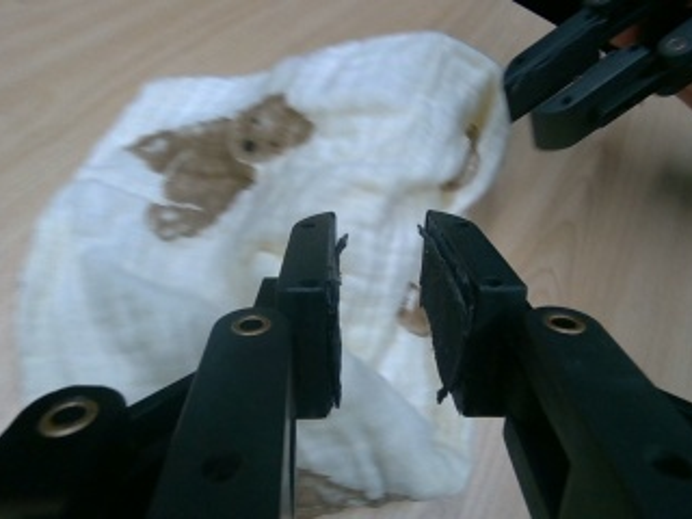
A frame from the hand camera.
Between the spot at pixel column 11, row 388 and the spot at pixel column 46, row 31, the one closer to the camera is the spot at pixel column 11, row 388.
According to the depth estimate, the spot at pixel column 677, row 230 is 26.3 cm from the camera.
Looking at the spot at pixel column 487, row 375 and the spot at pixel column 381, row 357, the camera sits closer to the spot at pixel column 487, row 375.
